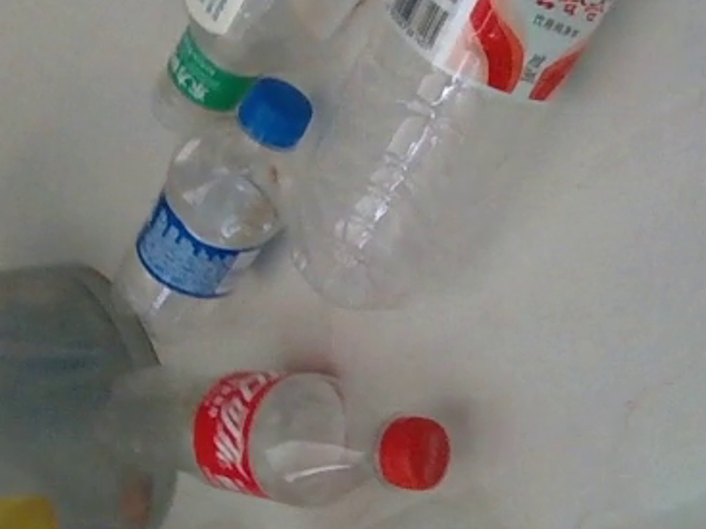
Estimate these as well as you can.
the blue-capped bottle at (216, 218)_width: 5.7 centimeters
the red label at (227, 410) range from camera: 36.1 centimeters
